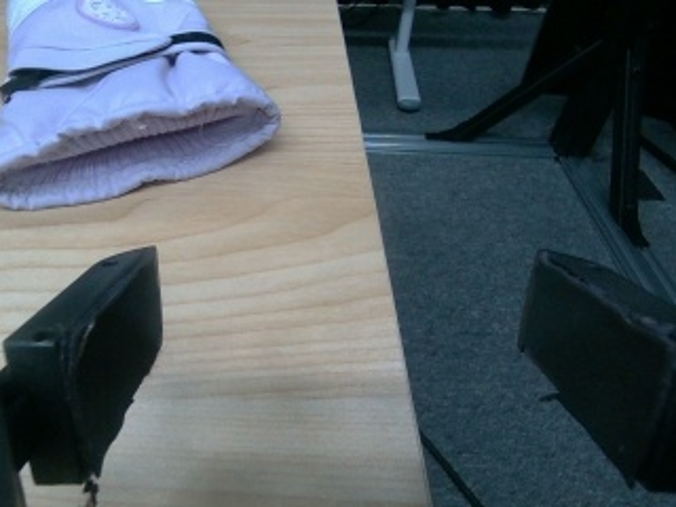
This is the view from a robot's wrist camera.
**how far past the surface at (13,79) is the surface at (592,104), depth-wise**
approximately 1065 mm

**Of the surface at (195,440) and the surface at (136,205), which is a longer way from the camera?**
the surface at (136,205)

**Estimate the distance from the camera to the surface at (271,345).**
approximately 138 mm

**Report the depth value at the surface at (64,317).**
approximately 63 mm

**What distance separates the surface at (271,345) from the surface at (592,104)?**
approximately 1361 mm

